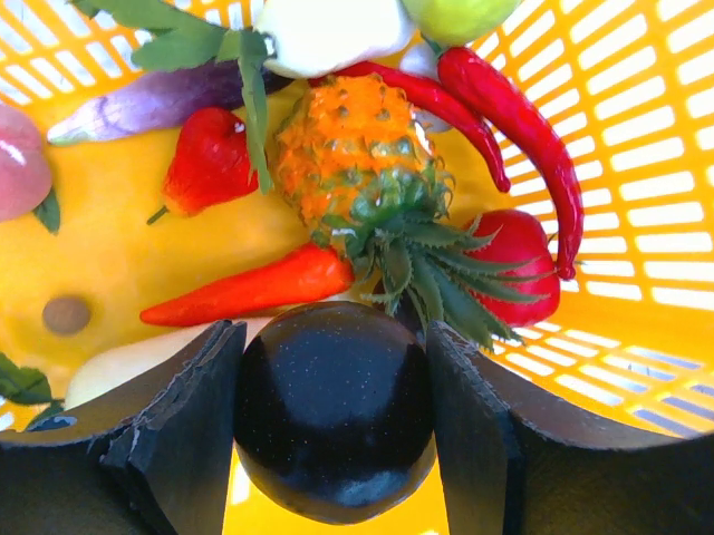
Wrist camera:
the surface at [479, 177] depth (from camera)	355mm
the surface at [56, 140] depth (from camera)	309mm
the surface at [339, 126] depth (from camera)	273mm
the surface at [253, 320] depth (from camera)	313mm
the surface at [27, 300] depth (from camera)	323mm
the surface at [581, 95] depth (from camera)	272mm
